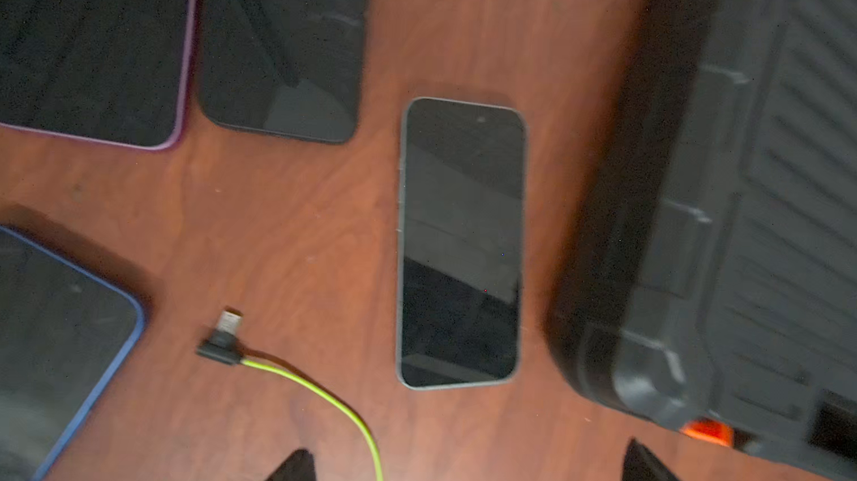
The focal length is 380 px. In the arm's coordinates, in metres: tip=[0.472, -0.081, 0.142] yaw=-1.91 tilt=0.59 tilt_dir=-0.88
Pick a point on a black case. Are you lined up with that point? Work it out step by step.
Black case: at (818, 187)
Where the gripper would land: (401, 347)
Error right in the image ≈ 0.209 m
Error up in the image ≈ 0.080 m
Image right, in the arm's axes = (cos(yaw), sin(yaw)) = (cos(-1.91), sin(-1.91)) = (-0.333, -0.943)
Image up, in the arm's axes = (-sin(yaw), cos(yaw)) = (0.943, -0.333)
Move = error right * image right + error up * image up = 0.209 * (-0.333, -0.943) + 0.080 * (0.943, -0.333) = (0.006, -0.224) m
Goal = tip + move = (0.472, -0.081) + (0.006, -0.224) = (0.478, -0.305) m
Distance to move = sqrt(0.006^2 + (-0.224)^2) = 0.224 m
Lined up (within 0.02 m)? 0.224 >= 0.02, so no
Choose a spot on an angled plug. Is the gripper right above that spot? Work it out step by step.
Angled plug: at (224, 343)
Where the gripper would land: (401, 347)
Error right in the image ≈ -0.085 m
Error up in the image ≈ 0.008 m
Image right, in the arm's axes = (cos(yaw), sin(yaw)) = (cos(-1.91), sin(-1.91)) = (-0.333, -0.943)
Image up, in the arm's axes = (-sin(yaw), cos(yaw)) = (0.943, -0.333)
Move = error right * image right + error up * image up = -0.085 * (-0.333, -0.943) + 0.008 * (0.943, -0.333) = (0.036, 0.077) m
Goal = tip + move = (0.472, -0.081) + (0.036, 0.077) = (0.508, -0.004) m
Distance to move = sqrt(0.036^2 + 0.077^2) = 0.085 m
Lined up (within 0.02 m)? 0.085 >= 0.02, so no
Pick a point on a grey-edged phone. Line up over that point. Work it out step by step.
Grey-edged phone: at (461, 245)
Where the gripper would land: (401, 347)
Error right in the image ≈ 0.034 m
Error up in the image ≈ 0.052 m
Image right, in the arm's axes = (cos(yaw), sin(yaw)) = (cos(-1.91), sin(-1.91)) = (-0.333, -0.943)
Image up, in the arm's axes = (-sin(yaw), cos(yaw)) = (0.943, -0.333)
Move = error right * image right + error up * image up = 0.034 * (-0.333, -0.943) + 0.052 * (0.943, -0.333) = (0.038, -0.049) m
Goal = tip + move = (0.472, -0.081) + (0.038, -0.049) = (0.510, -0.130) m
Distance to move = sqrt(0.038^2 + (-0.049)^2) = 0.062 m
Already lined up (within 0.02 m)? 0.062 >= 0.02, so no
